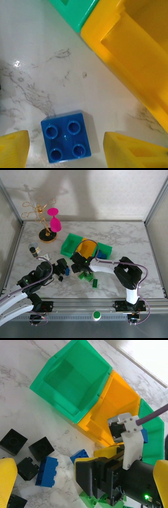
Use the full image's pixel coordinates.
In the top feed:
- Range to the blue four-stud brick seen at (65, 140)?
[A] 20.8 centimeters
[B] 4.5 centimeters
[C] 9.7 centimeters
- [C]
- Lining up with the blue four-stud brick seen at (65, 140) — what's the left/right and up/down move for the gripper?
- Left: 0.0 centimeters / down: 0.4 centimeters.
